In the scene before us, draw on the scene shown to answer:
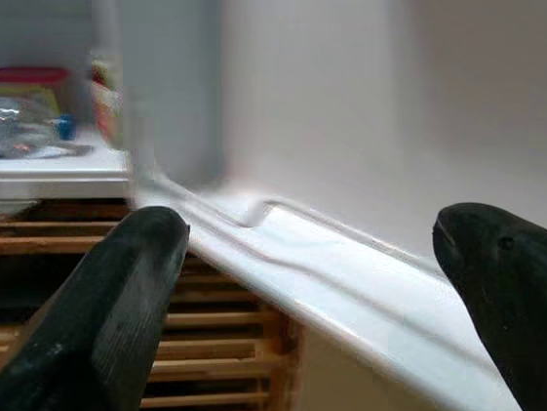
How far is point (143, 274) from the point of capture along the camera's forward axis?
7.3 centimetres

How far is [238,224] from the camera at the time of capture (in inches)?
10.19

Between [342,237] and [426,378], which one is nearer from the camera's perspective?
[426,378]

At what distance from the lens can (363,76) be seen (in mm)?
194

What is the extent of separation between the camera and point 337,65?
0.203 meters

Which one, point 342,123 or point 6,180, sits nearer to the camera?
point 342,123

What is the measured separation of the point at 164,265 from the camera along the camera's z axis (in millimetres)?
86

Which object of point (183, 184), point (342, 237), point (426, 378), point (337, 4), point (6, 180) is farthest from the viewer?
point (6, 180)

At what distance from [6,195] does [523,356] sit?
49.6 centimetres

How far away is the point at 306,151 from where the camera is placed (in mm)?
239

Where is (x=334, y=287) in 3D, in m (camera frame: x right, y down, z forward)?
(0.032, 0.042, 0.204)

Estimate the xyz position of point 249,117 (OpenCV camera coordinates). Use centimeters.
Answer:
(-1.7, -6.1, 27.0)

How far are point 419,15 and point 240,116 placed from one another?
14.2 centimetres

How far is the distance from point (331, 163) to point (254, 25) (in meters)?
0.098

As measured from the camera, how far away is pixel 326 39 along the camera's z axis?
0.666 feet

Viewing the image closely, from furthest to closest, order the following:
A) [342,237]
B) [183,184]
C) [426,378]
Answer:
[183,184] > [342,237] > [426,378]

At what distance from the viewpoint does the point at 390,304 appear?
0.187 metres

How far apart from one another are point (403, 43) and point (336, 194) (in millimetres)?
91

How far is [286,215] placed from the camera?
258mm

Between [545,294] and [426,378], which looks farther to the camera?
[426,378]

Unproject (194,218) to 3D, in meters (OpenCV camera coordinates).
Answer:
(-0.055, 0.008, 0.272)

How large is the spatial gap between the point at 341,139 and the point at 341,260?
0.067m
